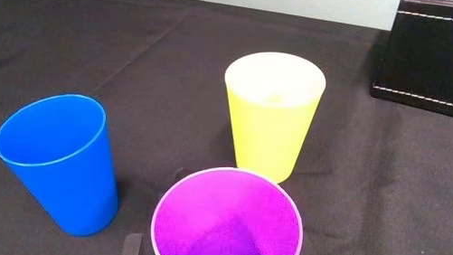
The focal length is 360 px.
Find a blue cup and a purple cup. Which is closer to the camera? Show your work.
Blue cup: pixel (51, 142), depth ≈ 24.4 cm
Purple cup: pixel (227, 227), depth ≈ 19.4 cm
Comparison: 19.4 < 24.4
Closer: purple cup
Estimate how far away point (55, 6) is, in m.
0.57
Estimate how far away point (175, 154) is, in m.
0.30
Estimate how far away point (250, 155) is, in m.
0.25
